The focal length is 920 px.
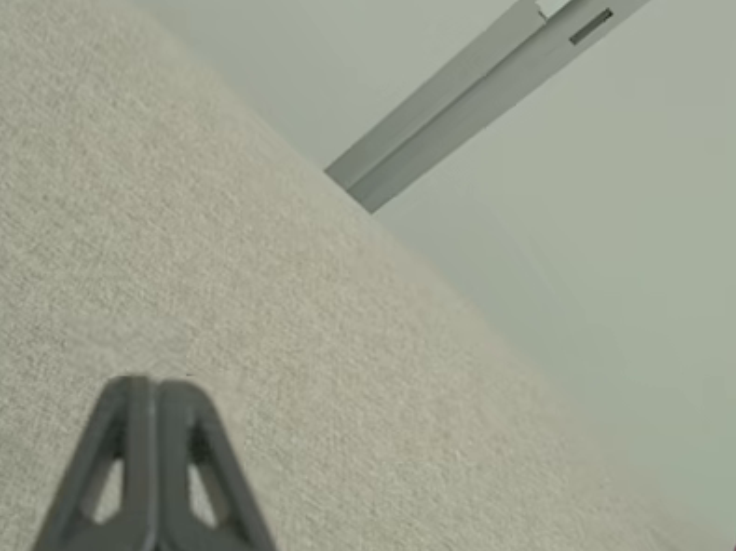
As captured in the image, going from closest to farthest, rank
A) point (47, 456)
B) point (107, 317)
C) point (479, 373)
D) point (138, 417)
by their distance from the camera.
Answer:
point (138, 417) < point (47, 456) < point (107, 317) < point (479, 373)

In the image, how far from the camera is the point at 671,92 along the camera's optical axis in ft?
2.647

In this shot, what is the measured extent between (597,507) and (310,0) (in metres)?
0.439

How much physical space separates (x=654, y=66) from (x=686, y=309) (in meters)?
0.251

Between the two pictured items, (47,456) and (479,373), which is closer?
(47,456)

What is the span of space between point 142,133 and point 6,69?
0.060m

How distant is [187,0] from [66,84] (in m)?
0.429

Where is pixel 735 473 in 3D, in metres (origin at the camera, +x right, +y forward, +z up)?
(0.375, 1.065, -0.211)

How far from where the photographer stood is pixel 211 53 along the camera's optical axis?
735 mm

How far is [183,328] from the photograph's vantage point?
0.905 ft

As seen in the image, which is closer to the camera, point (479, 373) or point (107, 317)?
point (107, 317)

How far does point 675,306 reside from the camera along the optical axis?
932 millimetres

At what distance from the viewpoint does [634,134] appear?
0.825 metres

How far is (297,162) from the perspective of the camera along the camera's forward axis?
45.6 centimetres

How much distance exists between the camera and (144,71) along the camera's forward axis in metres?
0.372

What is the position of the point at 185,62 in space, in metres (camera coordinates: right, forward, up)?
(-0.083, 0.423, 0.099)

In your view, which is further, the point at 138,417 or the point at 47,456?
the point at 47,456

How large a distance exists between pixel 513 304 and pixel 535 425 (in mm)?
445

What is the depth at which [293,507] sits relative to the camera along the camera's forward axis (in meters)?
0.267

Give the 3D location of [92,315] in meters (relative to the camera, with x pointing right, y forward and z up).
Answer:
(-0.075, 0.246, -0.010)

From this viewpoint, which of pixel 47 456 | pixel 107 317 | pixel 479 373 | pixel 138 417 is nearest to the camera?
pixel 138 417

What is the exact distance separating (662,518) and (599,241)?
0.370 metres

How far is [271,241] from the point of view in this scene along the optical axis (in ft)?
1.185
